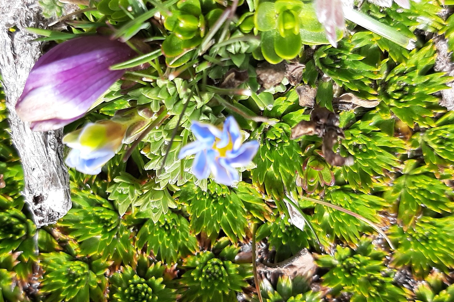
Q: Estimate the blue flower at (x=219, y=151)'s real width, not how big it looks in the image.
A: 14mm.
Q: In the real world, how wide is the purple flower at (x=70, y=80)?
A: 14mm.
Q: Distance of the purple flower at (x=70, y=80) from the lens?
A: 92mm.
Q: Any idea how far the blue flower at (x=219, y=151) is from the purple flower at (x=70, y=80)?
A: 34mm.
